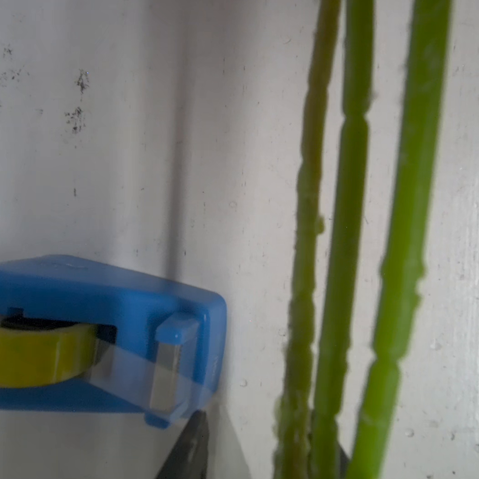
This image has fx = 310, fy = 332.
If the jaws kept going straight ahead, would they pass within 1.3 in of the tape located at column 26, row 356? No.
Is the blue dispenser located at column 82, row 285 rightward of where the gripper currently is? No.
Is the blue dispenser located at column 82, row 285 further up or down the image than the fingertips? Up.
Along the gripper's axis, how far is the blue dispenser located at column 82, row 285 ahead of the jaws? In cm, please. 4.8 cm.
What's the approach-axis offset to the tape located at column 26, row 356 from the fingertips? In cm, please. 2.1 cm.
